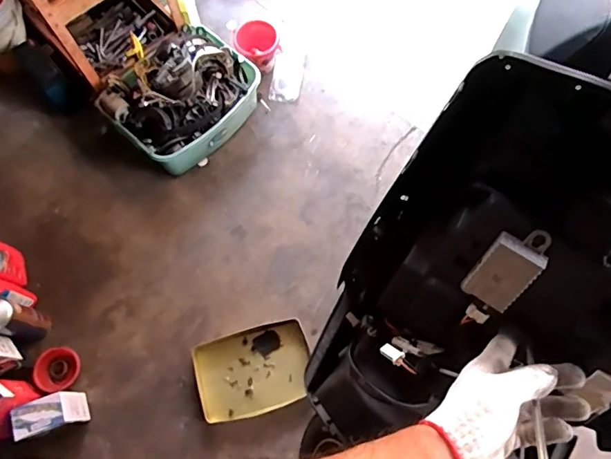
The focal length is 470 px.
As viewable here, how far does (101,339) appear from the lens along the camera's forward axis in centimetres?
141.8

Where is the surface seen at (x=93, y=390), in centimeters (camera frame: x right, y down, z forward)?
(-61.7, 46.8, 136.7)

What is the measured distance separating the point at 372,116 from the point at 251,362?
0.933m

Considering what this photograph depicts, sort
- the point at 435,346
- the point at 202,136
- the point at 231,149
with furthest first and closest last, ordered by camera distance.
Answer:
the point at 231,149 > the point at 202,136 > the point at 435,346

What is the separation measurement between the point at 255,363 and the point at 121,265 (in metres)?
0.547

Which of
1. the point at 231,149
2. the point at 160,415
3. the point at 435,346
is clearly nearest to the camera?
the point at 435,346

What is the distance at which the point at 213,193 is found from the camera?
1580 millimetres

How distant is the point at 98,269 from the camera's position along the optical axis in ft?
4.965

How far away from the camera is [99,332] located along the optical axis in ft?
4.637

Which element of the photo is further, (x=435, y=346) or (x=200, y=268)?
(x=200, y=268)

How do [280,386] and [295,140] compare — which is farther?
[295,140]

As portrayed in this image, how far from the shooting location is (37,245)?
1.569m

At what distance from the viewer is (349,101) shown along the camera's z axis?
5.598 feet

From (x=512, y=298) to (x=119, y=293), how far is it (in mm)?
1366

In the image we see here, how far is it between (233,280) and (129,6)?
1029 mm

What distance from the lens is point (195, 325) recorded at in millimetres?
1368

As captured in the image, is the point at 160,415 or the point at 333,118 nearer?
the point at 160,415

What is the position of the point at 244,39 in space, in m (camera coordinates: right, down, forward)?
(-0.210, -0.653, 1.615)

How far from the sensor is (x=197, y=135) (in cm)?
146.6

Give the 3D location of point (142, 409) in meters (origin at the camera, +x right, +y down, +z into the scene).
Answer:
(-0.453, 0.499, 1.301)

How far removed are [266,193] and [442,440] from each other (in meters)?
1.284

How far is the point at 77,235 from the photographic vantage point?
155.7 centimetres

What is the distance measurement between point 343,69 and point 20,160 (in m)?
1.233
